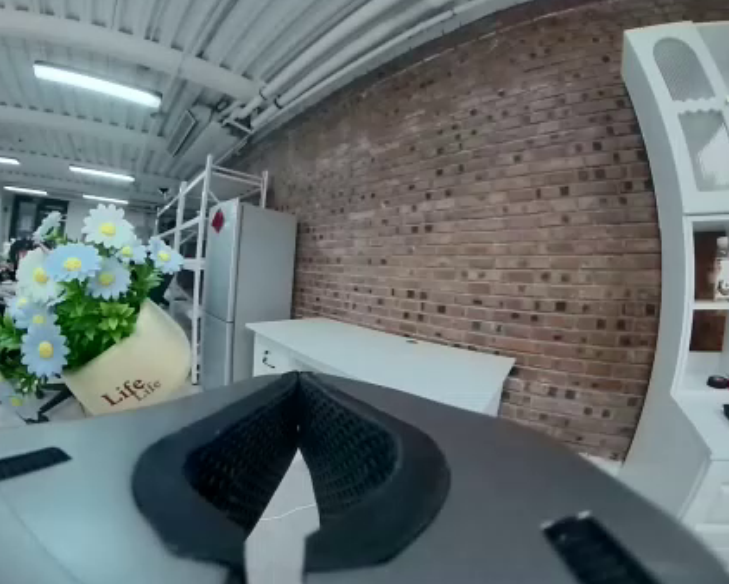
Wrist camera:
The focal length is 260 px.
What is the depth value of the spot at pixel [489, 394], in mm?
about 780 mm
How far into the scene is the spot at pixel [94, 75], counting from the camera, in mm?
about 881 mm
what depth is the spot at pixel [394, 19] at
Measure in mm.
about 1036 mm
